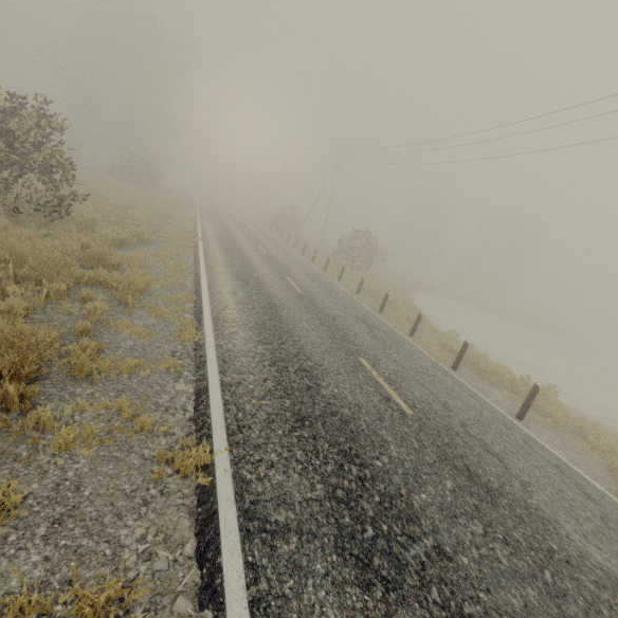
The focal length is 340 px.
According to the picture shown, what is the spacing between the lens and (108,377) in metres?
4.99

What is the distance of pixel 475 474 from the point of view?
5.16 metres

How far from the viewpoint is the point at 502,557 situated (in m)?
3.78

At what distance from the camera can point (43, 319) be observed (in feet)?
19.3

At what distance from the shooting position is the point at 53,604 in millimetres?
2456

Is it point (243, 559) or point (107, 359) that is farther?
point (107, 359)

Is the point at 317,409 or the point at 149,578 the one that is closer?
the point at 149,578

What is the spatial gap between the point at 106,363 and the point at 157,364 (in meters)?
0.81

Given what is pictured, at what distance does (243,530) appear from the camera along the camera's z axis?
3.24 meters

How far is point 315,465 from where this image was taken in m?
4.31

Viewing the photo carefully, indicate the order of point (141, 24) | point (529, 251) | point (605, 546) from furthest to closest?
point (529, 251) → point (141, 24) → point (605, 546)

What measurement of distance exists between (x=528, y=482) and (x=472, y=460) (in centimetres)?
99

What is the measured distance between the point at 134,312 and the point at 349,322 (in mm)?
6463

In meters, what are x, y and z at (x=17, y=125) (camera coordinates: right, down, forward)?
(-8.49, -5.36, 10.17)

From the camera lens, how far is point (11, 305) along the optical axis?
537 cm

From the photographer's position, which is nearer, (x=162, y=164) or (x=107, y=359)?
(x=107, y=359)

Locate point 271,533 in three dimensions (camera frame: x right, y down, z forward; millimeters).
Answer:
(-353, 2156, 3275)

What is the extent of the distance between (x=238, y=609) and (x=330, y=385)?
402 centimetres

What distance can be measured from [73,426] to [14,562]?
1443 millimetres

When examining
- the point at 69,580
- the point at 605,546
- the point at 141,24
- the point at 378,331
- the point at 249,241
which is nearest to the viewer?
the point at 69,580

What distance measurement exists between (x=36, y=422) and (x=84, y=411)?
1.52 feet
